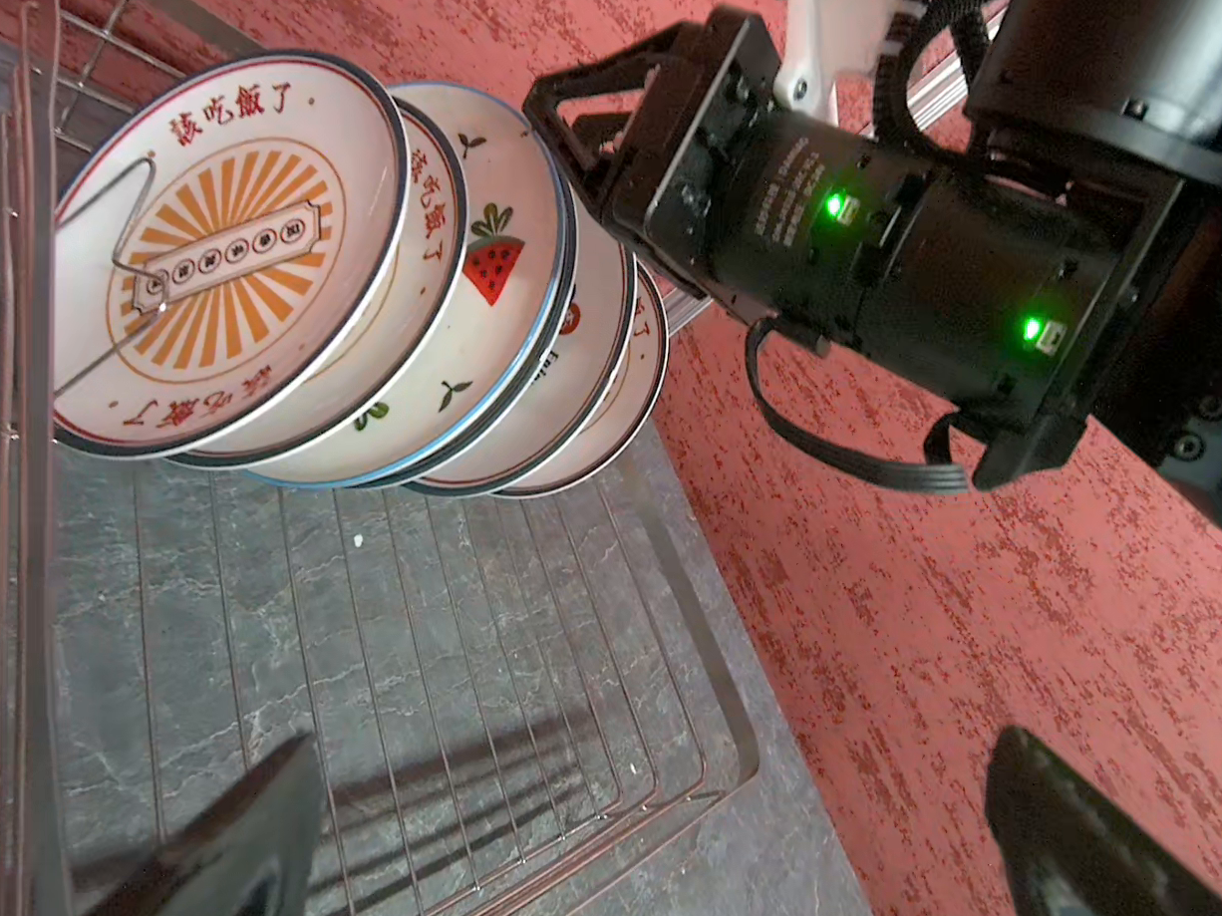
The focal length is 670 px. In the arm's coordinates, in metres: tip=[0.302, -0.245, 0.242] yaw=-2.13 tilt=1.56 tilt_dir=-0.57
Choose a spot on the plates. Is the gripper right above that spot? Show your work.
Plates: at (495, 257)
Spot straight below the gripper: below the picture
Gap right in the picture ≈ -0.043 m
Gap up in the picture ≈ 0.247 m
Picture right, in the arm's axes = (cos(yaw), sin(yaw)) = (cos(-2.13), sin(-2.13)) = (-0.531, -0.848)
Picture up, in the arm's axes = (-sin(yaw), cos(yaw)) = (0.848, -0.531)
Move = gap right × picture right + gap up × picture up = -0.043 × (-0.531, -0.848) + 0.247 × (0.848, -0.531) = (0.232, -0.095) m
Target = tip + move = (0.302, -0.245) + (0.232, -0.095) = (0.534, -0.340) m
Length of the move = √(0.232² + (-0.095)²) = 0.251 m
Lined up (within 0.02 m)? 0.251 ≥ 0.02, so no
